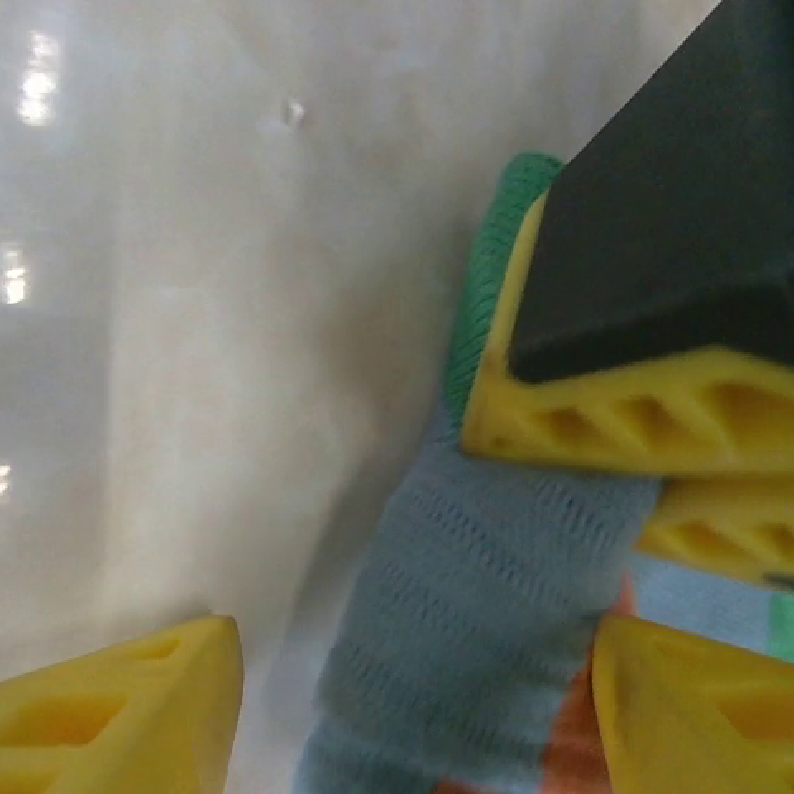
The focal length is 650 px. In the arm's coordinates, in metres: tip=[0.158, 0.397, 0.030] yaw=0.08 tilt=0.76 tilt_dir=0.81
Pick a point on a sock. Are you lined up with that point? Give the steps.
Sock: at (463, 612)
Spot straight below the gripper: (418, 650)
Error right in the picture ≈ 0.004 m
Error up in the picture ≈ 0.006 m
Picture right, in the arm's axes = (cos(yaw), sin(yaw)) = (cos(0.08), sin(0.08)) = (0.997, 0.080)
Picture up, in the arm's axes = (-sin(yaw), cos(yaw)) = (-0.080, 0.997)
Move = error right × picture right + error up × picture up = 0.004 × (0.997, 0.080) + 0.006 × (-0.080, 0.997) = (0.004, 0.006) m
Goal = tip + move = (0.158, 0.397) + (0.004, 0.006) = (0.162, 0.403) m
Distance to move = √(0.004² + 0.006²) = 0.007 m
Lined up (within 0.02 m)? 0.007 < 0.02, so yes
